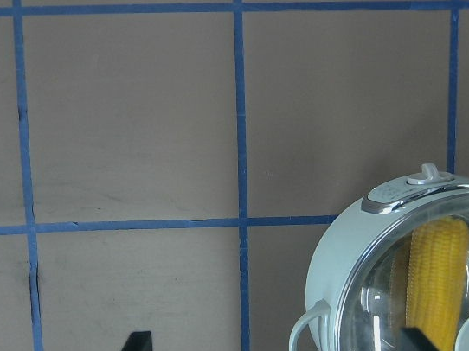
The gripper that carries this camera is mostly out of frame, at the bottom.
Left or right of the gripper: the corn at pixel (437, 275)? right
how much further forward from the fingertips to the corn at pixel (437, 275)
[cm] 21.1 centimetres
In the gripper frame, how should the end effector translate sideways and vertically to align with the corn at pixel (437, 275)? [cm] right by 17.2 centimetres, then down by 4.0 centimetres
